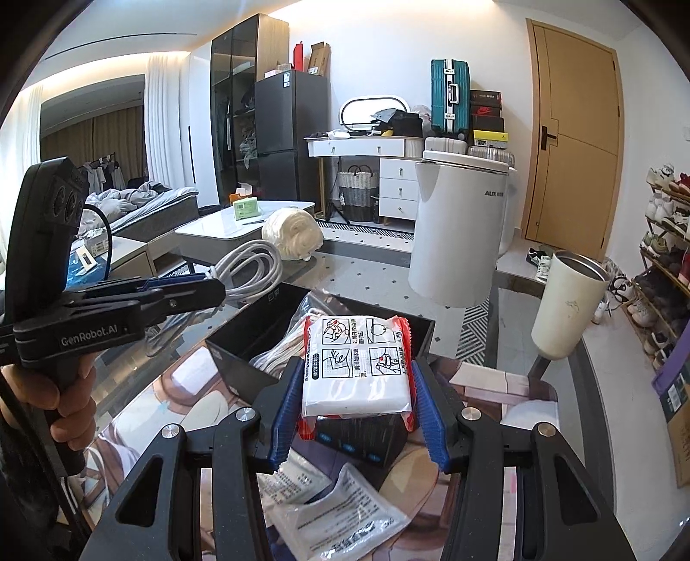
more distant of the spot at pixel (401,231) / the spot at pixel (160,275)	spot at pixel (401,231)
lens-to-spot at pixel (555,420) distance (metres)	0.20
distance camera to the spot at pixel (332,214) (metres)	2.40
the spot at pixel (412,271) distance from lens (metres)	0.43
the spot at pixel (429,518) → the spot at pixel (412,271) length (metres)	0.36
camera depth of the spot at pixel (411,225) (metres)	1.99
camera-to-spot at pixel (429,518) distance (metres)	0.14
the spot at pixel (555,420) → the spot at pixel (332,214) length (metres)	2.43
